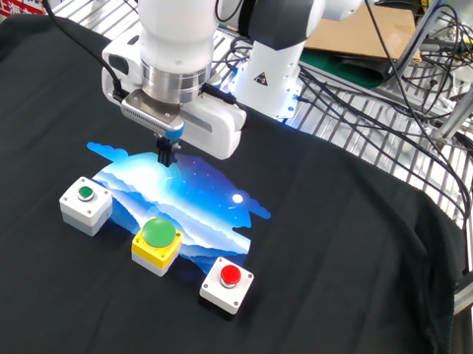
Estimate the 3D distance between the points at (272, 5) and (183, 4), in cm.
10.1
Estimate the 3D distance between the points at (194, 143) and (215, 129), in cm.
4.9
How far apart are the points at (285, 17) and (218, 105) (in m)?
0.127
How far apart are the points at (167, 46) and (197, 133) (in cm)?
13.5
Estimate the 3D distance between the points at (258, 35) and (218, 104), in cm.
9.1
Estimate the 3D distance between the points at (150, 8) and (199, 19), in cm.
5.0
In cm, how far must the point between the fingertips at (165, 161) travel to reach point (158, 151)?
2.9
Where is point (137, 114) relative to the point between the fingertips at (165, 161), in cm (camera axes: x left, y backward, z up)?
3.3, 7.5, 6.2
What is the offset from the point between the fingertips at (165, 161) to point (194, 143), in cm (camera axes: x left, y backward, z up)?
-4.5, 10.0, 2.1
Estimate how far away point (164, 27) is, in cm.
44.2
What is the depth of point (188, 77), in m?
0.494
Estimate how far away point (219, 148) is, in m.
0.564
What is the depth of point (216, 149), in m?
0.569
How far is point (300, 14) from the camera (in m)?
0.461
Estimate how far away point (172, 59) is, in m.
0.475
